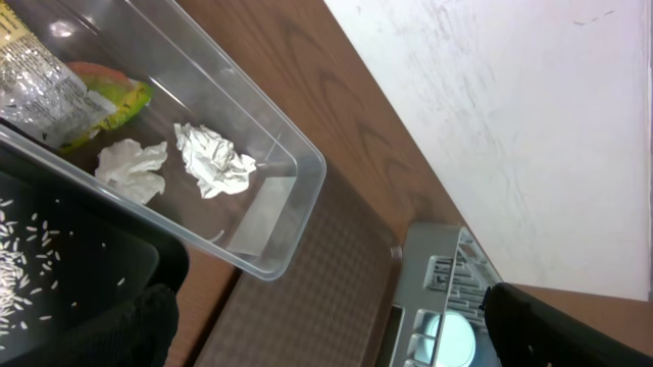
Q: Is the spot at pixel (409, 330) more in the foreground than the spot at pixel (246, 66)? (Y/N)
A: N.
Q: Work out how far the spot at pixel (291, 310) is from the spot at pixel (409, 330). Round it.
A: 23cm.
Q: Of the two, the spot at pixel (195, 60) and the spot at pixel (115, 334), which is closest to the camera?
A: The spot at pixel (115, 334).
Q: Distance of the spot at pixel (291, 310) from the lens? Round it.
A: 42cm.
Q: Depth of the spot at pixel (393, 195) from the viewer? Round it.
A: 61cm.
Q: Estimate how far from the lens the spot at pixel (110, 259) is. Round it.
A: 28cm.
